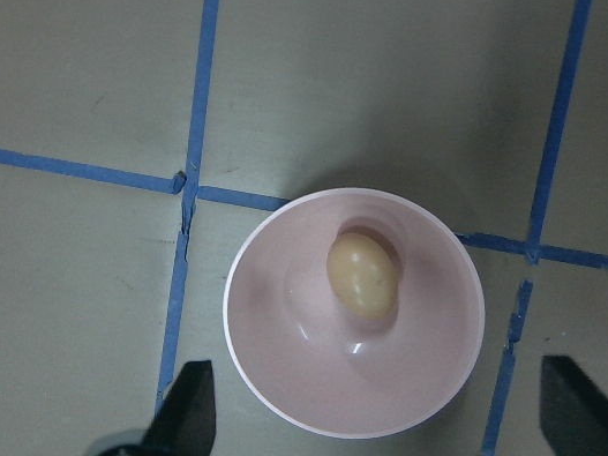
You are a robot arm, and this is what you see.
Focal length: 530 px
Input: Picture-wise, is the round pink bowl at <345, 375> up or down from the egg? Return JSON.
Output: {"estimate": "down"}
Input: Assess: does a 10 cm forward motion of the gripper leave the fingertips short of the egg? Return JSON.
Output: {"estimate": true}
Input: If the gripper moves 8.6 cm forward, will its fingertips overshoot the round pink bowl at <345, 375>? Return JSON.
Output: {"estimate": false}
